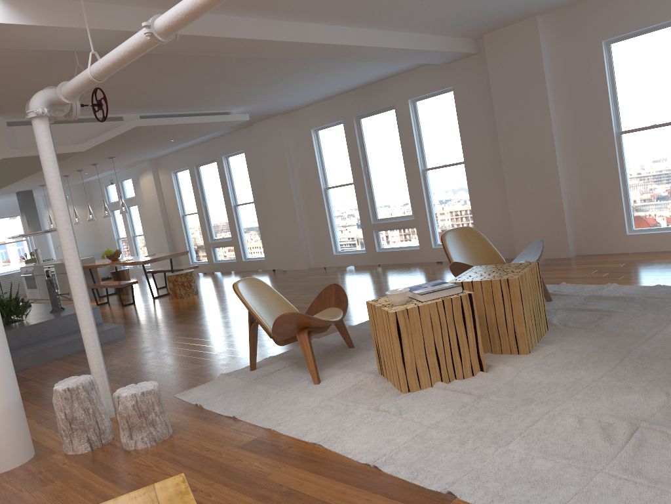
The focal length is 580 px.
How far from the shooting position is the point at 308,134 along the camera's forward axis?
31.9ft

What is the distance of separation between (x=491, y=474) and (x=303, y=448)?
1016 mm

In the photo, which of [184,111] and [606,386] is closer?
[606,386]

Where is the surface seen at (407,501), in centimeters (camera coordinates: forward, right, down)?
(235, 29, 101)

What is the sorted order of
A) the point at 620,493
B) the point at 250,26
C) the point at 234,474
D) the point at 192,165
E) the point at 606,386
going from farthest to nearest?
the point at 192,165, the point at 250,26, the point at 606,386, the point at 234,474, the point at 620,493

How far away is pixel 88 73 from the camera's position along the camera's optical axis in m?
3.56

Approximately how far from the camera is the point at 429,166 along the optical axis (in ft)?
27.2

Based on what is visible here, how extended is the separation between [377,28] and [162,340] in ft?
13.2

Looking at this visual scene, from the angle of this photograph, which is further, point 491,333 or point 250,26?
point 250,26

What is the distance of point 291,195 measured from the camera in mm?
10157

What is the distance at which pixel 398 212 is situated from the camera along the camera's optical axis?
8827mm

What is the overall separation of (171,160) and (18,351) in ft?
23.5

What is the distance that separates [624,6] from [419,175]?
127 inches

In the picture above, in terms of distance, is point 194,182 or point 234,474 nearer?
point 234,474

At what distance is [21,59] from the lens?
450cm

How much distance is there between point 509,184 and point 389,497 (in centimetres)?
552

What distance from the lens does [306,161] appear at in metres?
9.88

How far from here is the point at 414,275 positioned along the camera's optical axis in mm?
7627

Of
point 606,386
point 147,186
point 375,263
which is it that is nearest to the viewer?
point 606,386

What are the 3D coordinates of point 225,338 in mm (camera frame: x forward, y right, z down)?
(5958, -1132, 884)

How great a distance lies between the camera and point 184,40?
4504mm

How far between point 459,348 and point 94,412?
7.46ft

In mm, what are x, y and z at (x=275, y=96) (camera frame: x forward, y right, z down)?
(8088, -834, -2166)
